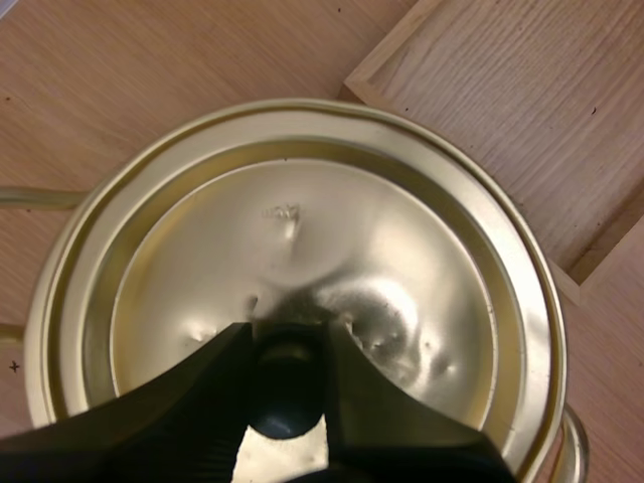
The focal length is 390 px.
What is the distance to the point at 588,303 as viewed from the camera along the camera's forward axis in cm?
21.9

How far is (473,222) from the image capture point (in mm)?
132

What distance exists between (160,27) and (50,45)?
0.055 metres

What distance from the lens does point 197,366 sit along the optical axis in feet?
0.318

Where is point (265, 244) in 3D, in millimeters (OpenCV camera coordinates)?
(-21, 3, 136)

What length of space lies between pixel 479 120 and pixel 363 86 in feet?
0.216

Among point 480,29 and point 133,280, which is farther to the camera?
point 480,29

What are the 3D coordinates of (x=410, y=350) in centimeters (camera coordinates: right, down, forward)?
(2.9, 4.0, 13.8)

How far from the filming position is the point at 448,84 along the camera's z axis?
0.658 feet

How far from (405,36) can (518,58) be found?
66mm

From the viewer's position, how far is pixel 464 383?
0.458ft

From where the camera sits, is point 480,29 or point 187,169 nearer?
point 187,169

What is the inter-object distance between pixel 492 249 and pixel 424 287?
26 millimetres

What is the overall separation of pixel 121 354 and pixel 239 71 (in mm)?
145

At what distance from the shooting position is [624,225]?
199 mm

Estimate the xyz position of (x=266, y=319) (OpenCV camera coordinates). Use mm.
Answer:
(-21, 29, 137)

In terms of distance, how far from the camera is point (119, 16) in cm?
19.7

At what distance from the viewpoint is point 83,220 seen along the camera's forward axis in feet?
0.416

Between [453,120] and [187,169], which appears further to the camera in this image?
[453,120]

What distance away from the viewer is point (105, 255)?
12.9 centimetres

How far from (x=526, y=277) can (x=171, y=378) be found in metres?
0.110
